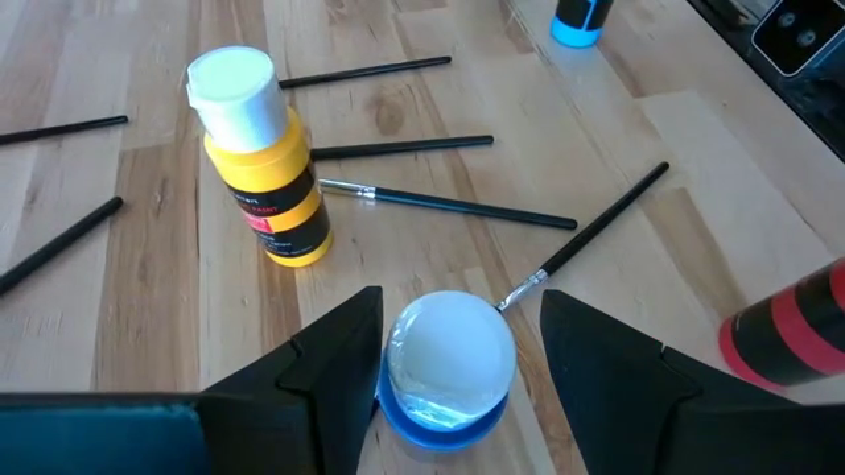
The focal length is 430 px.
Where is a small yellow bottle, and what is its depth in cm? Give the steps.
Location: (256, 145)
Opposite edges: (220, 176), (304, 135)
Apparent span = √((304 − 220)² + (176 − 135)²) = 93 px
Actual span ≈ 3.2 cm
Depth = focal length × actual span / apparent span = 430 × 3.2 / 93 = 14.8 cm
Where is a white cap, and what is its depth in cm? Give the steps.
Location: (235, 98)
Opposite edges: (219, 48), (253, 150)
Apparent span = √((253 − 219)² + (150 − 48)²) = 108 px
Actual span ≈ 3.3 cm
Depth = focal length × actual span / apparent span = 430 × 3.3 / 108 = 13.1 cm
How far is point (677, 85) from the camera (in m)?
0.275
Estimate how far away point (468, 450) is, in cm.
16.6
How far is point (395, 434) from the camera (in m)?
0.169
